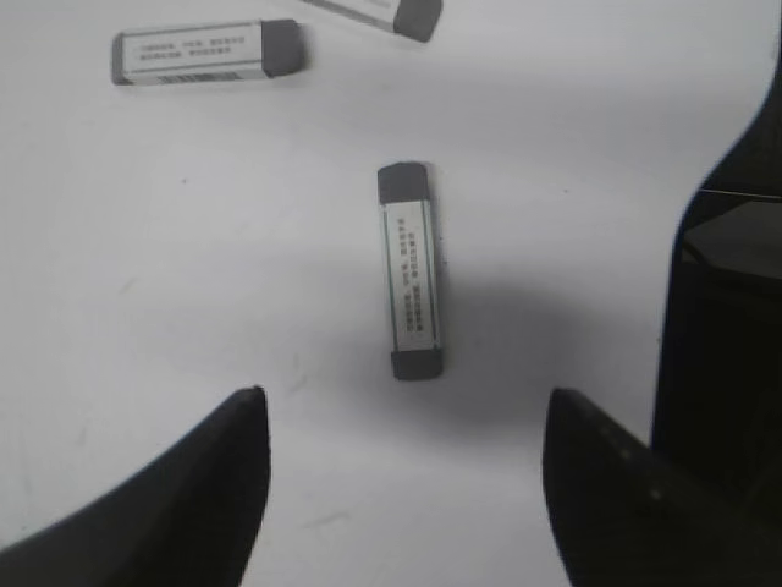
Pointing the fingers straight at the grey-white eraser at pixel (x=251, y=49) calls for a shift of 4.7 centimeters to the left and 7.0 centimeters up.
Ignoring sideways offset, the grey-white eraser at pixel (x=251, y=49) is ahead of the fingertips along the gripper's axis by 10.2 centimeters.
